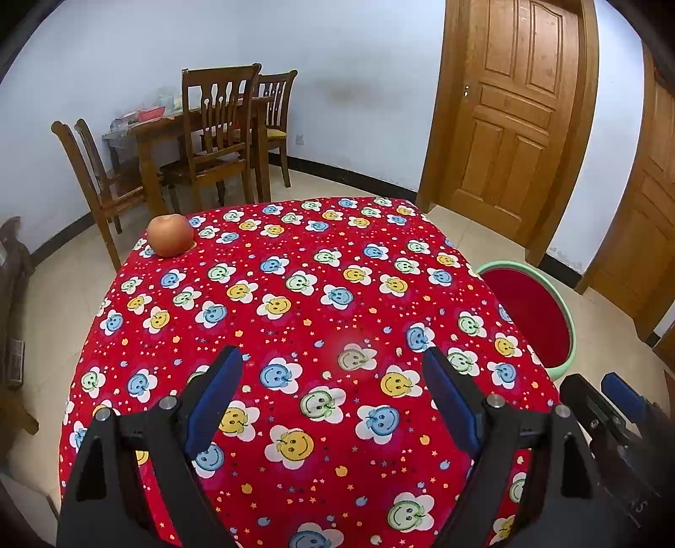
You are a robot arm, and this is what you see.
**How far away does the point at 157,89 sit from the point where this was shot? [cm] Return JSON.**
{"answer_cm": 117.2}

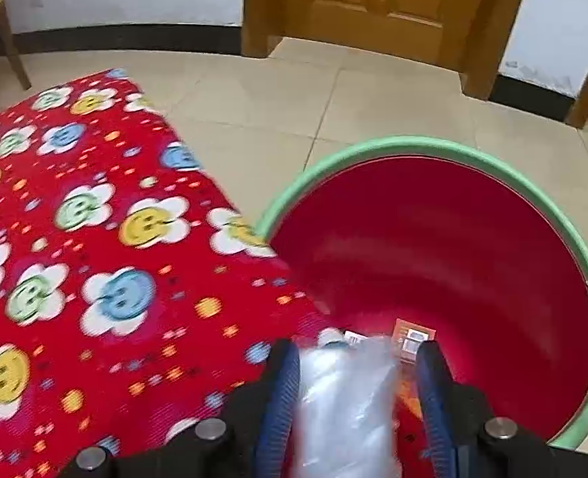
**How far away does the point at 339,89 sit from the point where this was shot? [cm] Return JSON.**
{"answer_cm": 138.2}

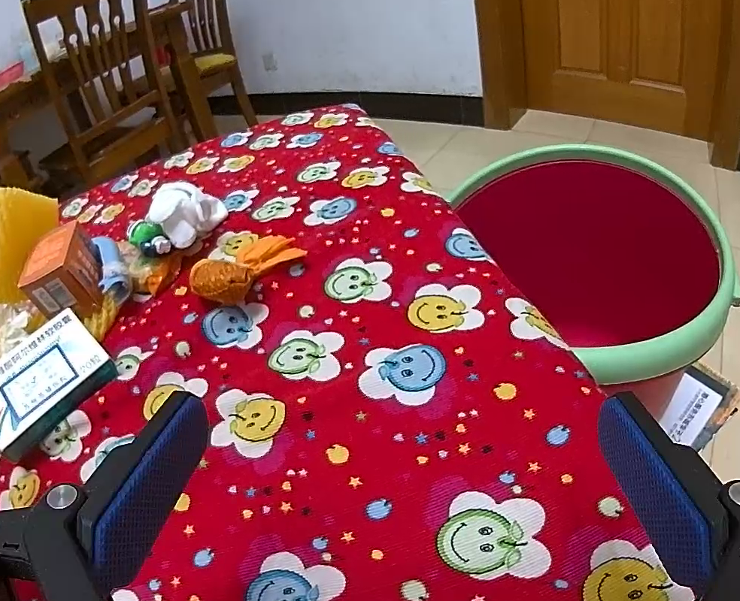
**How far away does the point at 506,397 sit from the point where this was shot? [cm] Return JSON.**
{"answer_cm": 18.6}

